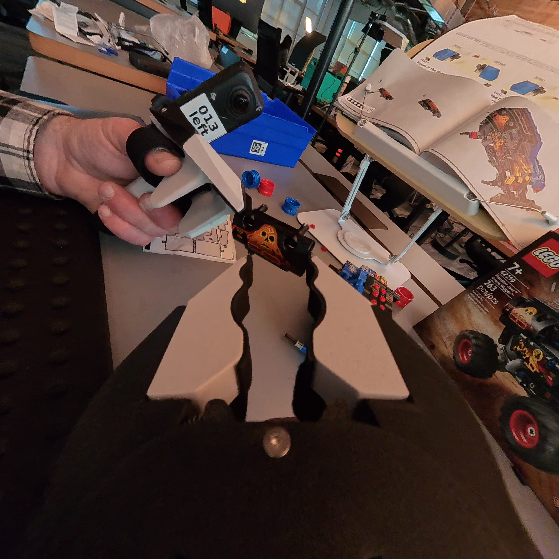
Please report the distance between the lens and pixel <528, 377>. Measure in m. 0.250 m
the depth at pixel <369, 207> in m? 0.678 m
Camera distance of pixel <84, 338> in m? 0.166 m
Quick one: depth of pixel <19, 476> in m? 0.114 m
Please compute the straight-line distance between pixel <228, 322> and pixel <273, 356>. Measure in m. 0.165 m
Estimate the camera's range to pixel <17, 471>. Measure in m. 0.115 m
